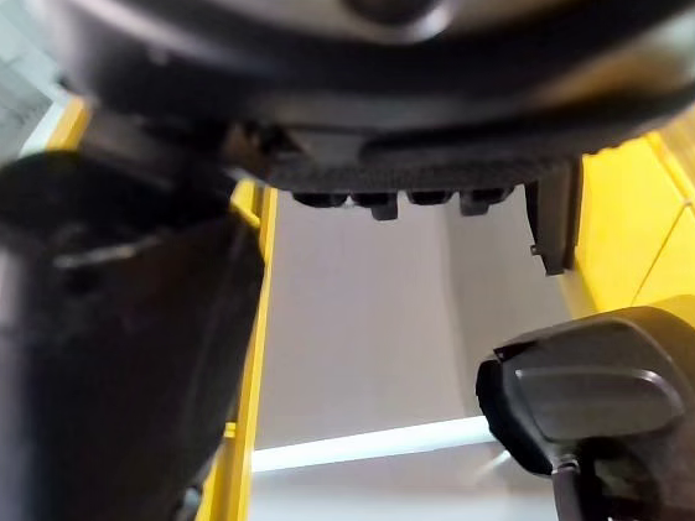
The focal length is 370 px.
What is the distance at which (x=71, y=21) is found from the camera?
0.150 feet

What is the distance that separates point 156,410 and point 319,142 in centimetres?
4.7

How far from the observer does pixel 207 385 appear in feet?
0.21

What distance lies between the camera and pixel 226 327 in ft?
0.21

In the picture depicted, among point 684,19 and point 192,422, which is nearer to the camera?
point 684,19

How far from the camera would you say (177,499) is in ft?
0.23

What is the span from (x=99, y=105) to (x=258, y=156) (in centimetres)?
2.2

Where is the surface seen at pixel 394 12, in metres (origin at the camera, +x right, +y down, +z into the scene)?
(0.005, -0.028, 0.043)

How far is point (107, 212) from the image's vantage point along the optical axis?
1.96 inches

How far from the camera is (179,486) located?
68 mm

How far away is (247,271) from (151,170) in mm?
21

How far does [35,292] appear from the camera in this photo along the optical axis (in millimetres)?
42

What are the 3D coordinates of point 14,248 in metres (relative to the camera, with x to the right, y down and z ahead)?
(-0.036, -0.001, 0.042)

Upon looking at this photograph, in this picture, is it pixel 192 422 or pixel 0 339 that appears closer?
pixel 0 339

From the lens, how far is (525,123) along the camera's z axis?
2.00 inches

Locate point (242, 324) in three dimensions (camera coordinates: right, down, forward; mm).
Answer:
(-19, 12, 68)

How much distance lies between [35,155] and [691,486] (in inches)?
10.44

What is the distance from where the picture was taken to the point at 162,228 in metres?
0.05
